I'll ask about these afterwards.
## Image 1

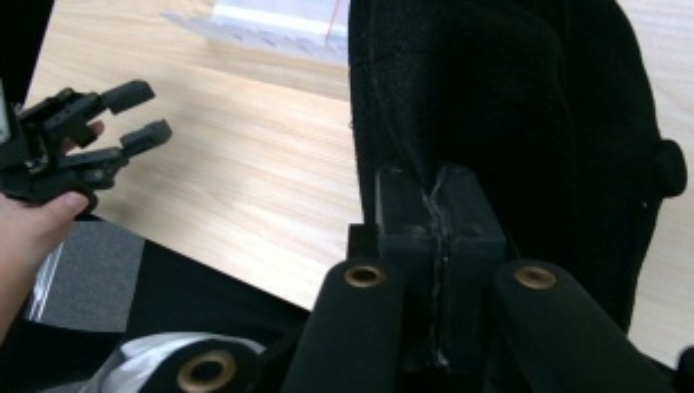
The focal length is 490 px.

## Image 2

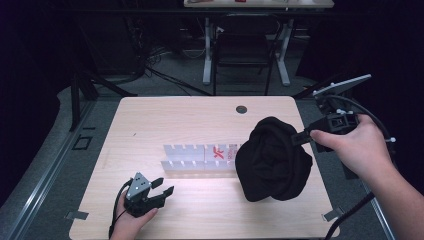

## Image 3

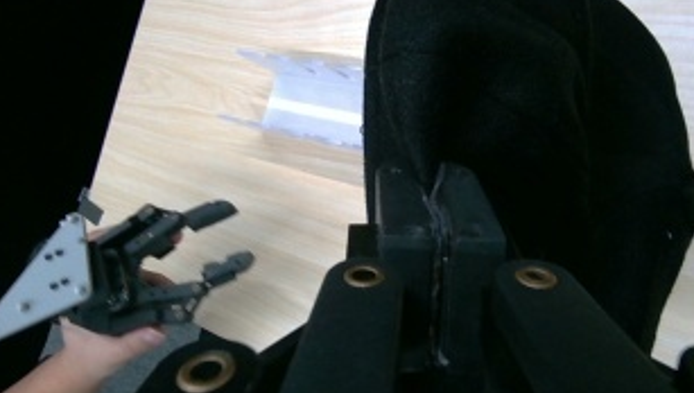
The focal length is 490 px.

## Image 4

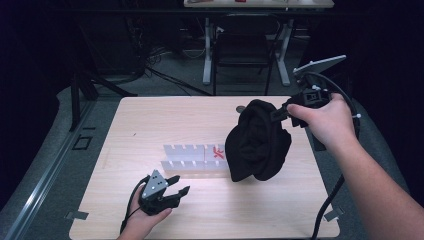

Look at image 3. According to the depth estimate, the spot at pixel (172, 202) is 584 mm from the camera.
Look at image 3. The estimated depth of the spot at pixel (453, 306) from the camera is 83 mm.
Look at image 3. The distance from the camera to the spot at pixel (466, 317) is 84 mm.
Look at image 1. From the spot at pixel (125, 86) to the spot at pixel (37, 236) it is 145 mm.
